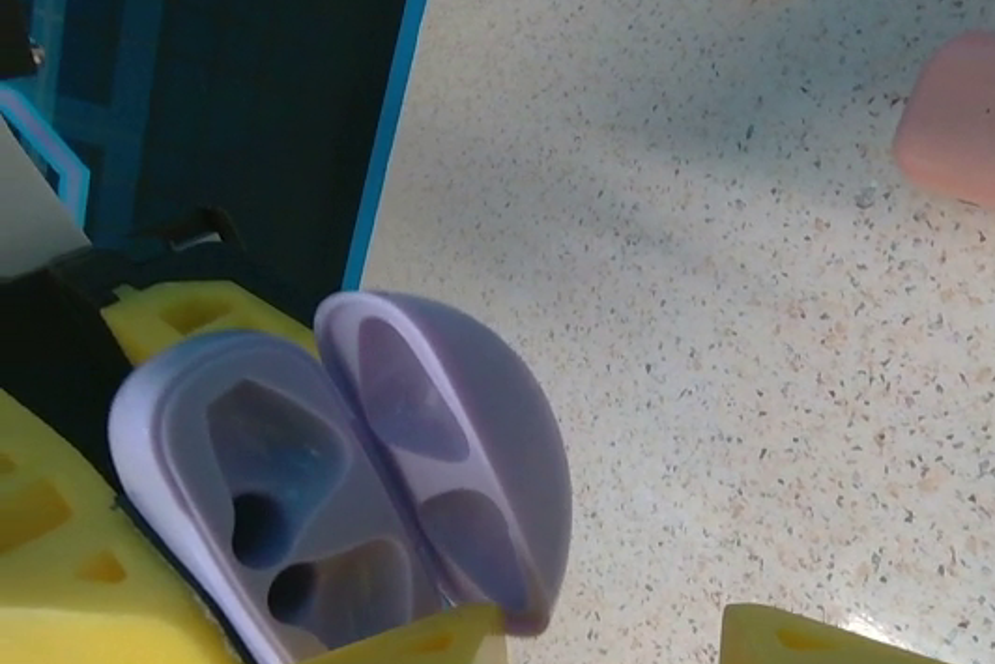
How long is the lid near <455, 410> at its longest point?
0.04 m
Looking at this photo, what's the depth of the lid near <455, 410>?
0.08 m
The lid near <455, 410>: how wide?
0.02 m
